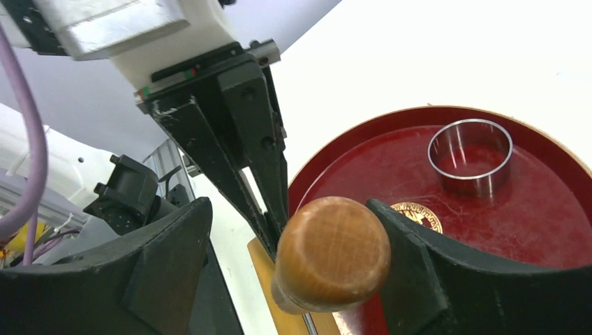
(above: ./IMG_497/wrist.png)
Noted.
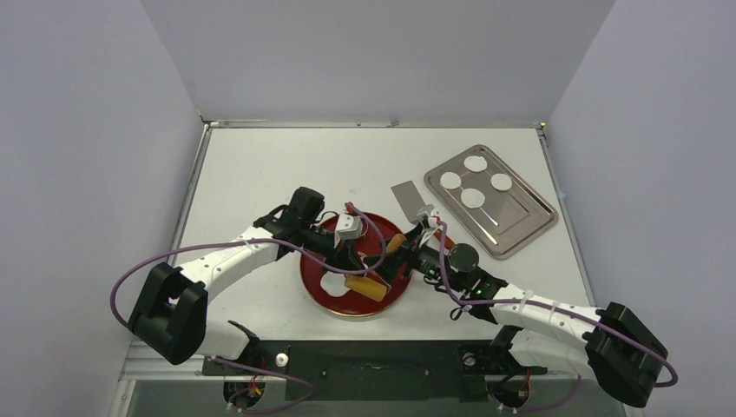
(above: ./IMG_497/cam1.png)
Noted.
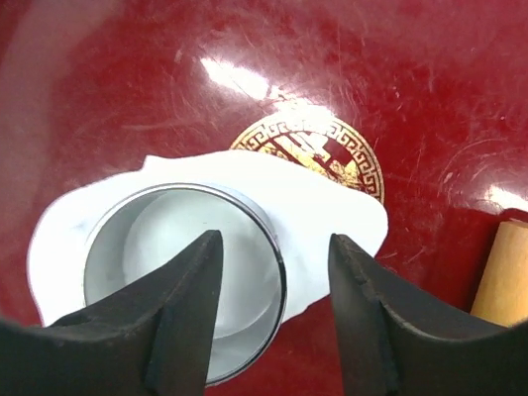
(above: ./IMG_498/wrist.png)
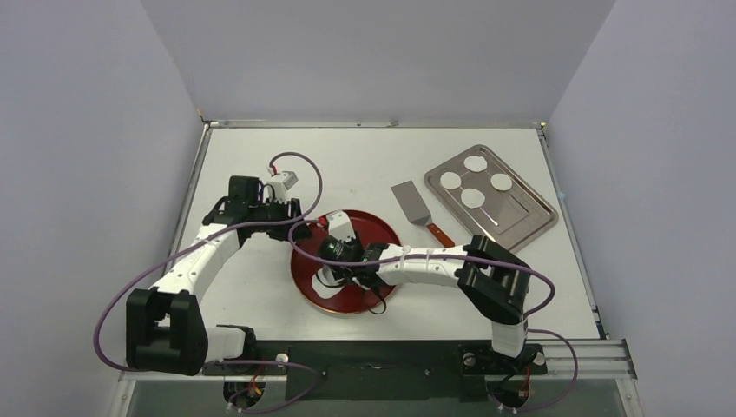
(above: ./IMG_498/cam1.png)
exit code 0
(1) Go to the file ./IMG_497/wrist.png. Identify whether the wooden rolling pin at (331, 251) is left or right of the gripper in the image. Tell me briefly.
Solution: Right, I think.
